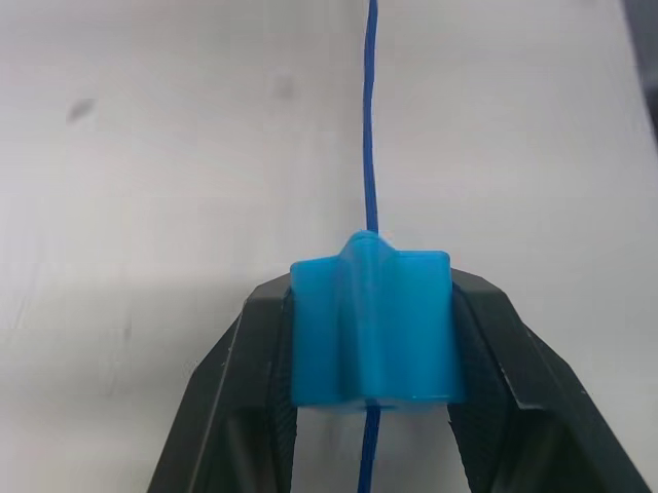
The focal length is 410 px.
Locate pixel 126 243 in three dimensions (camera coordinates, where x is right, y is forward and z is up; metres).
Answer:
(-0.058, 0.116, 0.000)

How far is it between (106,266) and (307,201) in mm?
60

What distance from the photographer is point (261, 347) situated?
0.065 metres

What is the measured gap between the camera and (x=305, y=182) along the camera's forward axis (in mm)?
118

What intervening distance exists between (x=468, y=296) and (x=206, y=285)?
0.069 meters

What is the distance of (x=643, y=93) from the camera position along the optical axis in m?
0.133

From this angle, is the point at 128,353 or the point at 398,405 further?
the point at 128,353

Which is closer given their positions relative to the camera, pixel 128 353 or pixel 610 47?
pixel 128 353

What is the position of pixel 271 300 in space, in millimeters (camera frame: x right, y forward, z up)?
(-11, 75, -10)

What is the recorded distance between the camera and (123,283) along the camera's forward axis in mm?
112

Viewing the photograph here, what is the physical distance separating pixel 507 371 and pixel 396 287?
24 millimetres

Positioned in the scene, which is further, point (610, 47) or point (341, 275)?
point (610, 47)

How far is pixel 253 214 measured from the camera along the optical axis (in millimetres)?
117

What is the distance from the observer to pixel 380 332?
0.240 feet

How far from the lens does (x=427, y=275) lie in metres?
0.079

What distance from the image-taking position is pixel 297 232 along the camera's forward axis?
11.4cm
